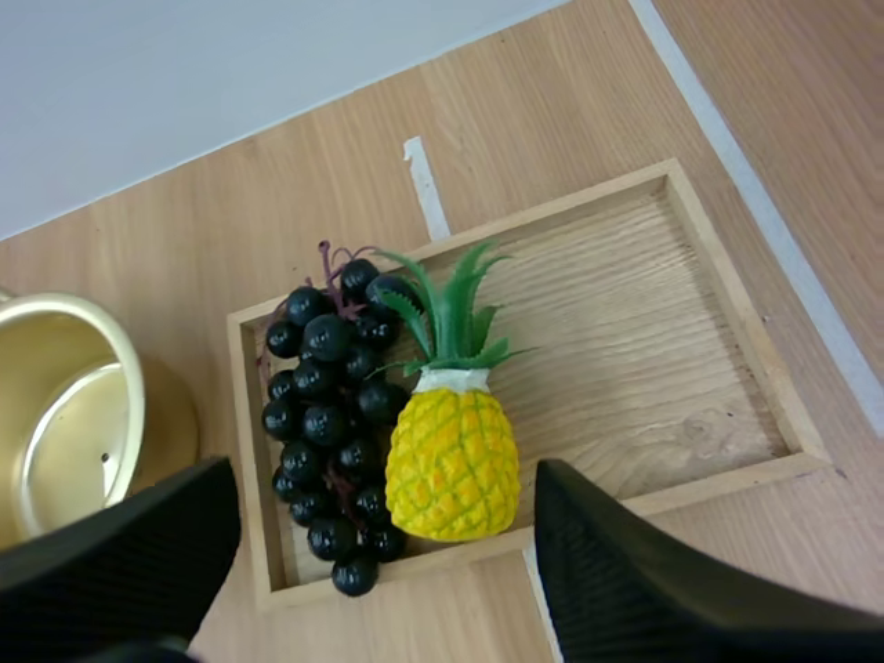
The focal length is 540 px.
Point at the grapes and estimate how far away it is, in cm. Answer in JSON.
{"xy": [325, 416], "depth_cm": 23.8}
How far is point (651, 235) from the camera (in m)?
0.276
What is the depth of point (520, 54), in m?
0.343
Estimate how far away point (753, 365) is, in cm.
23.9
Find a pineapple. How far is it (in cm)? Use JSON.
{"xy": [452, 463], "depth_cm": 20.9}
